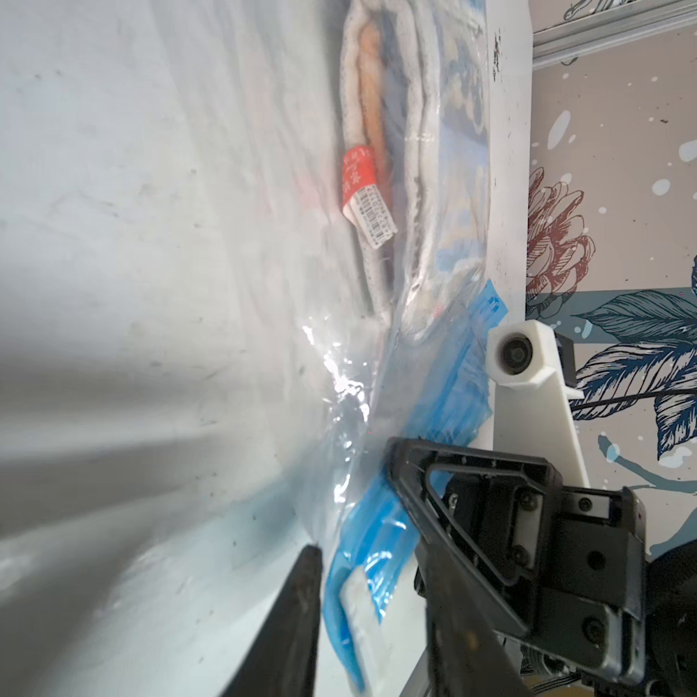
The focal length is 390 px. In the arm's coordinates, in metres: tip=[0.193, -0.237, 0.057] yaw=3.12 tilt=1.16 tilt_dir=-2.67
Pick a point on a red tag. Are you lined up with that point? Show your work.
Red tag: pixel (358, 172)
Where the gripper would land if lowered straight down: (238, 523)
Error right in the image ~ 0.045 m
Error up in the image ~ 0.108 m
Image right, in the arm's axes = (cos(yaw), sin(yaw)) = (cos(3.12), sin(3.12)) = (-1.000, 0.022)
Image up, in the arm's axes = (-sin(yaw), cos(yaw)) = (-0.022, -1.000)
Move = error right * image right + error up * image up = 0.045 * (-1.000, 0.022) + 0.108 * (-0.022, -1.000) = (-0.047, -0.107) m
Goal = tip + move = (0.193, -0.237) + (-0.047, -0.107) = (0.146, -0.344) m
Distance to move = sqrt((-0.047)**2 + (-0.107)**2) = 0.117 m
Lined up (within 0.02 m)? 0.117 >= 0.02, so no
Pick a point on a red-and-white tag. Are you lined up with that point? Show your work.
Red-and-white tag: pixel (366, 211)
Where the gripper would land if lowered straight down: (238, 523)
Error right in the image ~ 0.049 m
Error up in the image ~ 0.095 m
Image right, in the arm's axes = (cos(yaw), sin(yaw)) = (cos(3.12), sin(3.12)) = (-1.000, 0.022)
Image up, in the arm's axes = (-sin(yaw), cos(yaw)) = (-0.022, -1.000)
Move = error right * image right + error up * image up = 0.049 * (-1.000, 0.022) + 0.095 * (-0.022, -1.000) = (-0.051, -0.094) m
Goal = tip + move = (0.193, -0.237) + (-0.051, -0.094) = (0.142, -0.331) m
Distance to move = sqrt((-0.051)**2 + (-0.094)**2) = 0.107 m
Lined up (within 0.02 m)? 0.107 >= 0.02, so no
